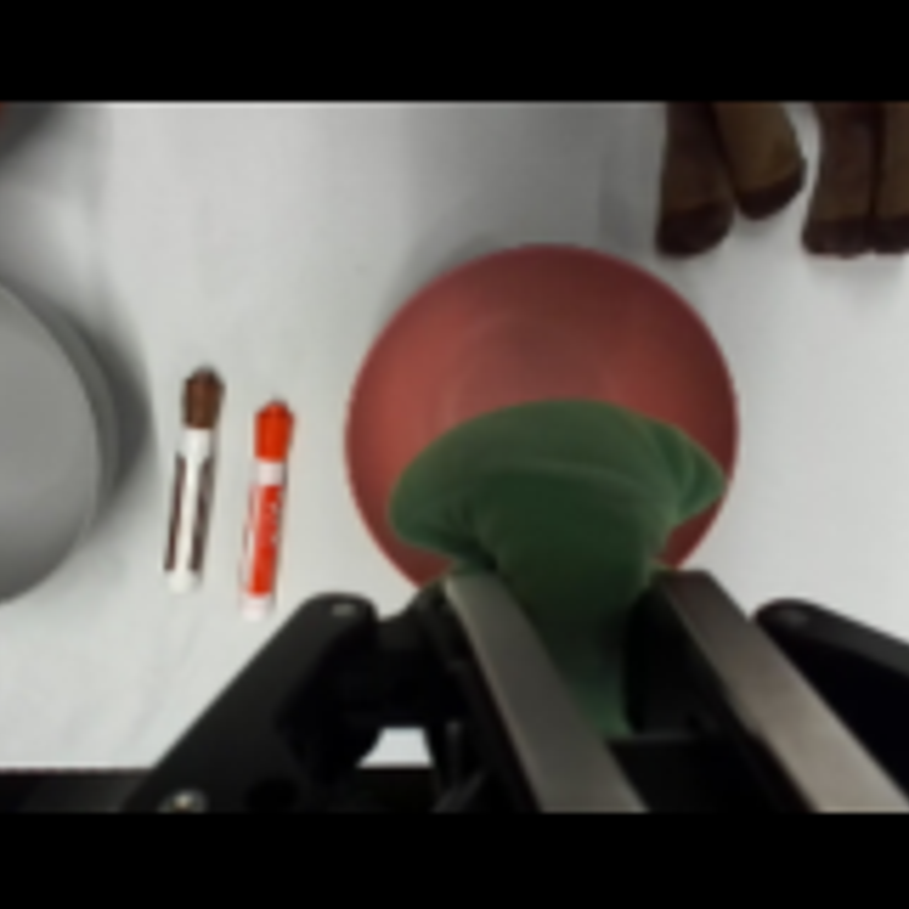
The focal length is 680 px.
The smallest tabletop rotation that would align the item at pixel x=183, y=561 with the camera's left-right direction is 79°.
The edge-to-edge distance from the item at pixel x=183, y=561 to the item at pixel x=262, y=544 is 0.021 m.
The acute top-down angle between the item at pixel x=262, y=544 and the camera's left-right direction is 81°.
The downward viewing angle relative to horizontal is 76°.
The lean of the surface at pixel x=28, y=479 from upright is 85°.
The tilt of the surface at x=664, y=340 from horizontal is 62°.
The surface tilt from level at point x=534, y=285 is 62°.
